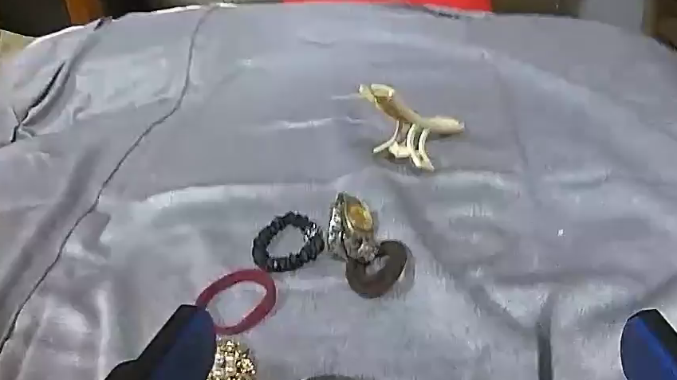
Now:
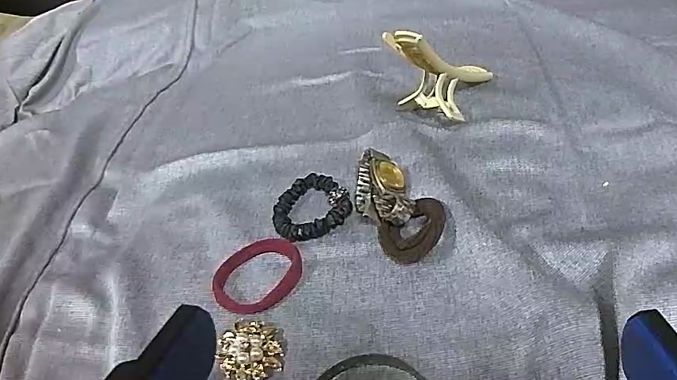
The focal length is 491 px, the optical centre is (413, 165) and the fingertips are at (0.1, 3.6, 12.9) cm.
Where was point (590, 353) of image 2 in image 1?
out of view
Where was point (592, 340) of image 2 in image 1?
[530, 372]
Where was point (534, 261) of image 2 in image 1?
[483, 300]
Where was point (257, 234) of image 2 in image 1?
[238, 264]
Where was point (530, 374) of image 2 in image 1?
out of view
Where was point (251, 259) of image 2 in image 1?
[231, 286]
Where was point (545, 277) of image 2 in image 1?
[492, 314]
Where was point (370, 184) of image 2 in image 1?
[341, 225]
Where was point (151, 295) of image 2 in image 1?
[138, 313]
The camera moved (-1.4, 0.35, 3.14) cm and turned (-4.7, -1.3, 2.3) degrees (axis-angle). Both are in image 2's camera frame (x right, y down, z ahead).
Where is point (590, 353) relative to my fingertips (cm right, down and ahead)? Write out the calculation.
Same point in image 1: out of view, so can't triangulate
Depth ≈ 20.1 cm
Right of the camera ≈ 8.1 cm
Down from the camera ≈ 8.5 cm
Offset = (right, down, depth) - fingertips = (8.1, 8.5, 20.1) - (0.1, 3.6, 12.9) = (8.0, 4.9, 7.2) cm
Between the fingers? no
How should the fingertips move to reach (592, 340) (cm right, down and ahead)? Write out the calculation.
Same point in image 1: (530, 372)
Lens distortion: too large to triangulate
Depth ≈ 20.6 cm
Right of the camera ≈ 8.3 cm
Down from the camera ≈ 8.1 cm
Offset = (right, down, depth) - fingertips = (8.3, 8.1, 20.6) - (0.1, 3.6, 12.9) = (8.2, 4.5, 7.7) cm
Between the fingers? no
